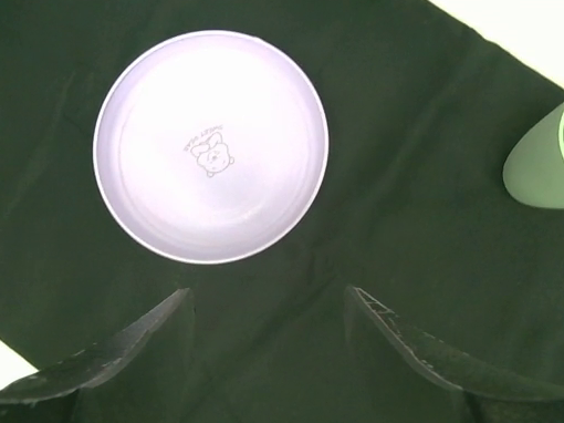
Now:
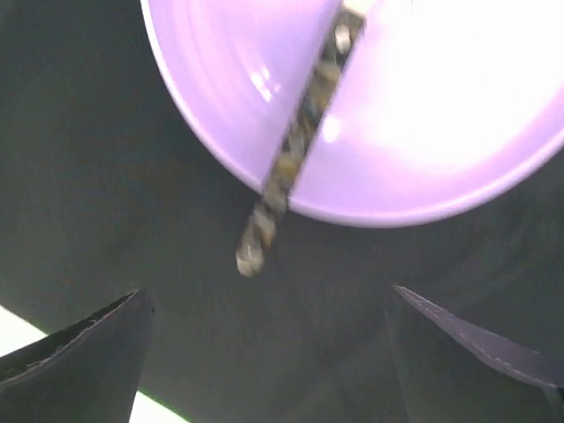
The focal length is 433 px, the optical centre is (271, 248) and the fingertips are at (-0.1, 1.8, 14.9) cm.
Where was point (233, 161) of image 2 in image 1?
[162, 252]
